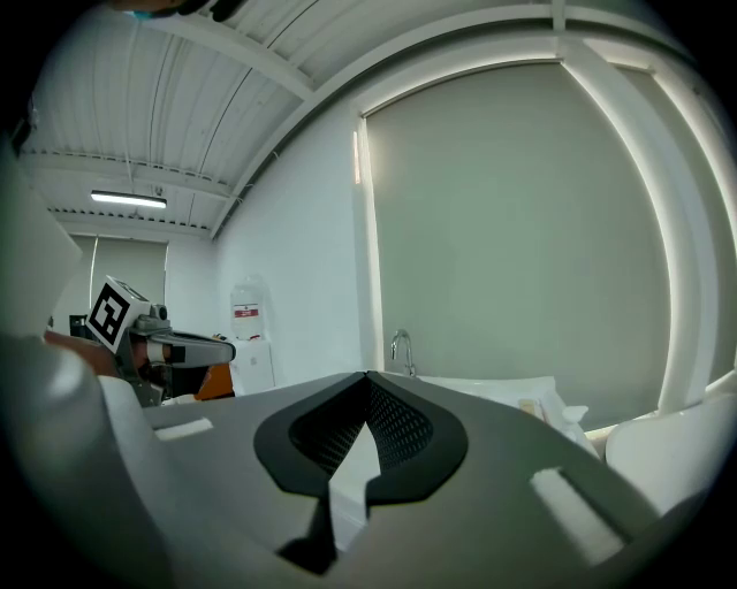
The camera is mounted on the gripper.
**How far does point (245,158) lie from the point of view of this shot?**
around 1.5 m

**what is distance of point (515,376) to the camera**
around 0.6 m

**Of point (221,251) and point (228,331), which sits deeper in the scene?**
point (221,251)

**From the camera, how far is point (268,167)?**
around 1.6 m

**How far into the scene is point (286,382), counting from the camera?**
around 1.2 m

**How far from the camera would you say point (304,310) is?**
around 1.0 m

